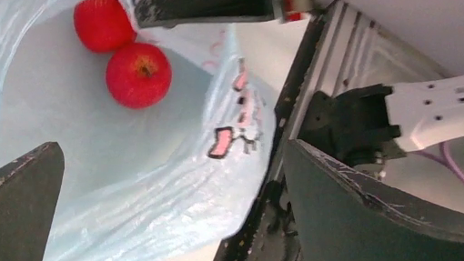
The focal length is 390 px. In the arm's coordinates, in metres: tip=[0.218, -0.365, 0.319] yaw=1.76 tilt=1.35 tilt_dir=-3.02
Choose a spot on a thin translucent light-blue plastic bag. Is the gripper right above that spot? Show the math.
Thin translucent light-blue plastic bag: pixel (121, 212)
Going straight down, the gripper lands at: (137, 189)
Gap right in the image ≈ -0.007 m
Gap up in the image ≈ -0.011 m
Image right, in the arm's axes = (cos(yaw), sin(yaw)) = (cos(1.76), sin(1.76)) = (-0.188, 0.982)
Image up, in the arm's axes = (-sin(yaw), cos(yaw)) = (-0.982, -0.188)
Move = gap right × image right + gap up × image up = -0.007 × (-0.188, 0.982) + (-0.011) × (-0.982, -0.188) = (0.012, -0.005) m
Goal = tip + move = (0.218, -0.365) + (0.012, -0.005) = (0.230, -0.370) m
Length of the move = √(0.012² + (-0.005)²) = 0.013 m
Lined up (within 0.02 m)? 0.013 < 0.02, so yes
